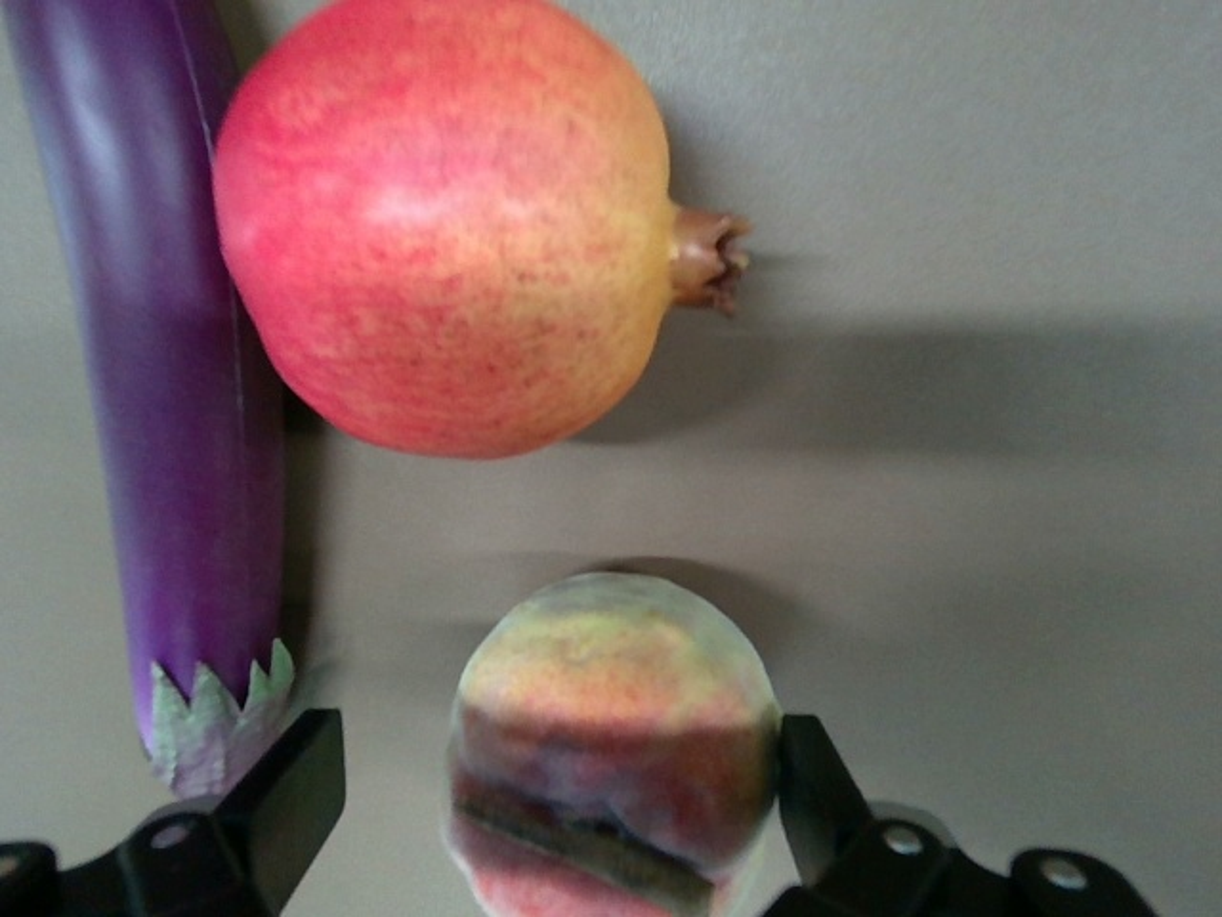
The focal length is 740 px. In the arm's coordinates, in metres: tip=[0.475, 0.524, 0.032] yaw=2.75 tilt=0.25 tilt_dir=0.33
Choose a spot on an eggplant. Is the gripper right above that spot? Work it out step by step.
Eggplant: at (128, 81)
Spot straight below the gripper: (567, 730)
Offset right in the image ~ -0.082 m
Offset up in the image ~ 0.135 m
Image right, in the arm's axes = (cos(yaw), sin(yaw)) = (cos(2.75), sin(2.75)) = (-0.924, 0.382)
Image up, in the arm's axes = (-sin(yaw), cos(yaw)) = (-0.382, -0.924)
Move = offset right * image right + offset up * image up = -0.082 * (-0.924, 0.382) + 0.135 * (-0.382, -0.924) = (0.024, -0.156) m
New position = tip + move = (0.475, 0.524) + (0.024, -0.156) = (0.499, 0.368) m
Distance to move = sqrt(0.024**2 + (-0.156)**2) = 0.158 m
Lined up (within 0.02 m)? 0.158 >= 0.02, so no
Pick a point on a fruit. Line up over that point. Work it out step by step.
Fruit: at (461, 249)
Spot straight below the gripper: (567, 730)
Offset right in the image ~ -0.002 m
Offset up in the image ~ 0.103 m
Image right, in the arm's axes = (cos(yaw), sin(yaw)) = (cos(2.75), sin(2.75)) = (-0.924, 0.382)
Image up, in the arm's axes = (-sin(yaw), cos(yaw)) = (-0.382, -0.924)
Move = offset right * image right + offset up * image up = -0.002 * (-0.924, 0.382) + 0.103 * (-0.382, -0.924) = (-0.037, -0.096) m
New position = tip + move = (0.475, 0.524) + (-0.037, -0.096) = (0.438, 0.428) m
Distance to move = sqrt((-0.037)**2 + (-0.096)**2) = 0.103 m
Lined up to begin with (within 0.02 m)? 0.103 >= 0.02, so no
